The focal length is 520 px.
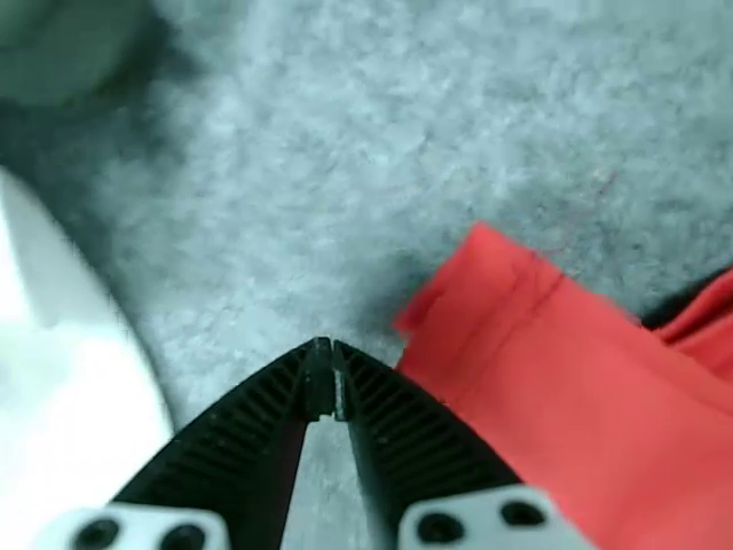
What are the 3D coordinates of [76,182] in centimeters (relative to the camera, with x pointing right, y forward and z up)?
(-6.4, 12.2, 2.0)

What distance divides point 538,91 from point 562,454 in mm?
100

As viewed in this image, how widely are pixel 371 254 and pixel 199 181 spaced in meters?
0.044

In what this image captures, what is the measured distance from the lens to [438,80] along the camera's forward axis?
110 millimetres

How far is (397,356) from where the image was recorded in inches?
5.62

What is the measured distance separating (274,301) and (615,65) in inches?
3.71

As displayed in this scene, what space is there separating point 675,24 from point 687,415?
0.333 feet

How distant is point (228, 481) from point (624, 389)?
109 mm

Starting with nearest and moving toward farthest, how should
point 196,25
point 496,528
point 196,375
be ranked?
point 496,528 → point 196,25 → point 196,375

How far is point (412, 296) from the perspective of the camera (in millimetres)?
134

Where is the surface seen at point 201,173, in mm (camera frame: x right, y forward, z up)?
(-35, 120, 22)

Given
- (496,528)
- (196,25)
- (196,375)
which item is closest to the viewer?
(496,528)

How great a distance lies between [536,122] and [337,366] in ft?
0.230

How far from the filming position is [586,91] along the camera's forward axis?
0.110m

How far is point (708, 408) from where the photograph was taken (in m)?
0.143

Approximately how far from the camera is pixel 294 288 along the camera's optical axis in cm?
13.4

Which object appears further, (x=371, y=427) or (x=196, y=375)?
(x=196, y=375)

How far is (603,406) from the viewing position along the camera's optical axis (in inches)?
5.65

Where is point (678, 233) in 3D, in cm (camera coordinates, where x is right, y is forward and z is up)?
(7.7, 12.4, 0.8)

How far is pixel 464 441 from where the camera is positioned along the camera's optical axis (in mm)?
92

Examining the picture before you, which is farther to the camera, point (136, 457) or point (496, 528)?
point (136, 457)

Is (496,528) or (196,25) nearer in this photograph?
(496,528)

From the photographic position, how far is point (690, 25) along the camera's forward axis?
0.104m
